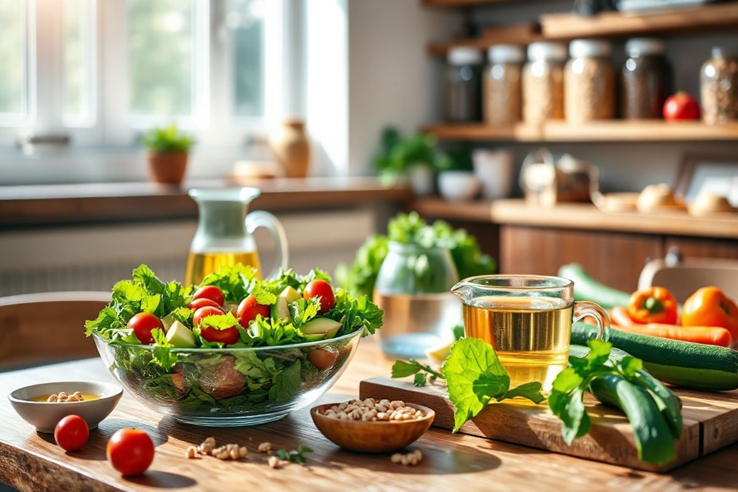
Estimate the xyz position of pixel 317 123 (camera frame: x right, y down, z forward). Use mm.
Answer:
(-197, -462, 3523)

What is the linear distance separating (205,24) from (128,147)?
20.4 inches

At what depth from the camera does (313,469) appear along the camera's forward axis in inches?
34.5

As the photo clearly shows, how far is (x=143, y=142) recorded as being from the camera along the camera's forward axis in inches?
114

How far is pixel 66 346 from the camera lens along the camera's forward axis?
171 centimetres

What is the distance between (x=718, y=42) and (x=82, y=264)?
2158 millimetres

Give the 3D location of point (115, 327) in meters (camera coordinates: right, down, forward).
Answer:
(-0.27, 0.09, 1.01)

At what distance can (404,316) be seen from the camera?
135 cm

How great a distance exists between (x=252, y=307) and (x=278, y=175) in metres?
2.29

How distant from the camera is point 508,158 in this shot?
348 cm

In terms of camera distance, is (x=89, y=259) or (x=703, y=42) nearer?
(x=89, y=259)

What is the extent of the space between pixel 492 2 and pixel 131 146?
144 cm

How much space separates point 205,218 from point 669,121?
2.02m

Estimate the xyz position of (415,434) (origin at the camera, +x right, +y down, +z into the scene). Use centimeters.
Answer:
(5, 19, 92)

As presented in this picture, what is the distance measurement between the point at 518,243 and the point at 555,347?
225 cm

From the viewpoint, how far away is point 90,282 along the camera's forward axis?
268 centimetres

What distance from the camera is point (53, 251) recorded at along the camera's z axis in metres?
2.56

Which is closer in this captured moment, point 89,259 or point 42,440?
point 42,440

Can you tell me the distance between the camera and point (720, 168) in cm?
306

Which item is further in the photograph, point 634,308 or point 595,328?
point 634,308

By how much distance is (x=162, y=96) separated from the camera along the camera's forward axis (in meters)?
3.16

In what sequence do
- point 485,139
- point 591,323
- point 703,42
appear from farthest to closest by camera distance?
point 485,139
point 703,42
point 591,323

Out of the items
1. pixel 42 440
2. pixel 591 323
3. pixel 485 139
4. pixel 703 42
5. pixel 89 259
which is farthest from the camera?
pixel 485 139
